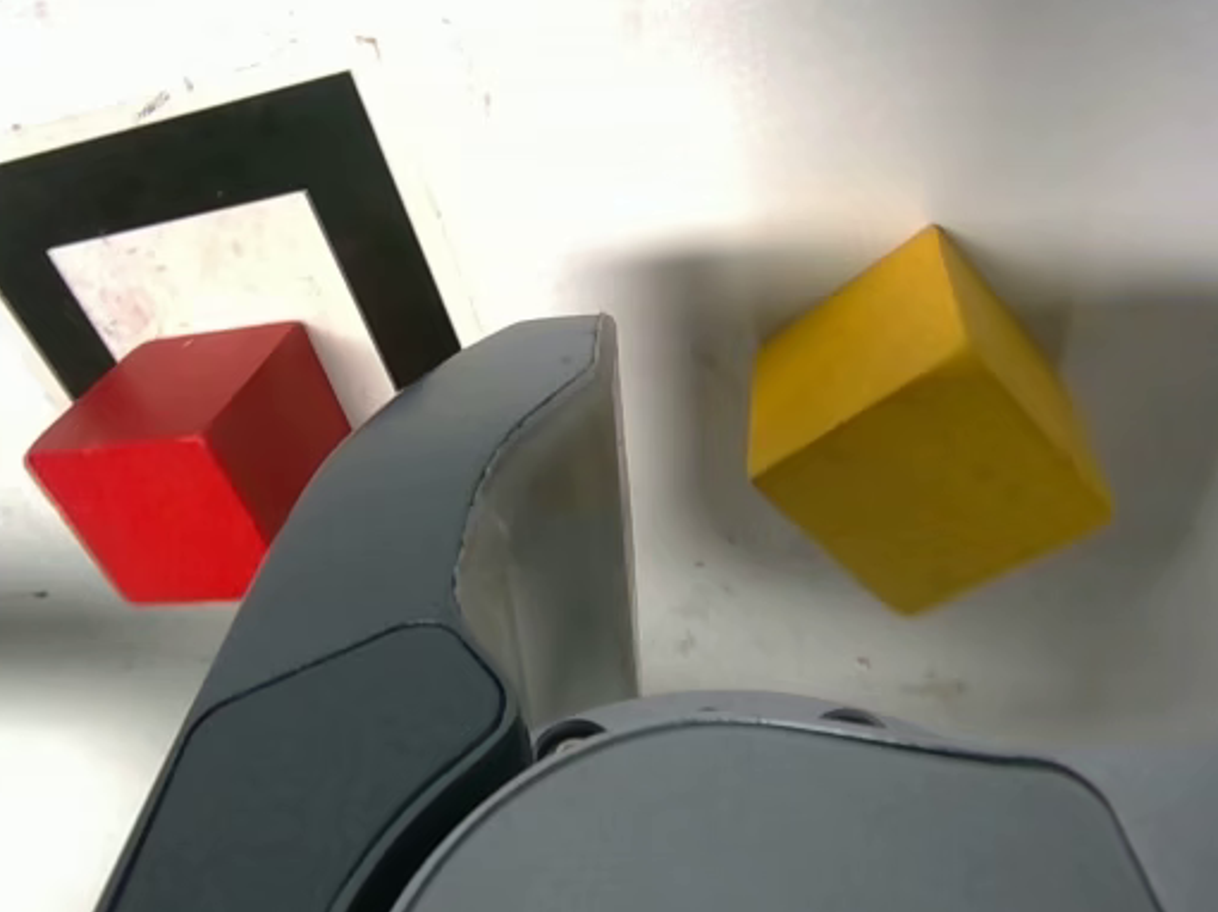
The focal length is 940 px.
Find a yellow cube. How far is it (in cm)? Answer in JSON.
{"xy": [925, 423], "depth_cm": 13.6}
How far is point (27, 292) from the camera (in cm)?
19.7
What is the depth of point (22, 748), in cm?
30.9
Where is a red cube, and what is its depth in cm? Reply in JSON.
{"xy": [180, 450], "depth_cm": 16.1}
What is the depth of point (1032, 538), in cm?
14.5
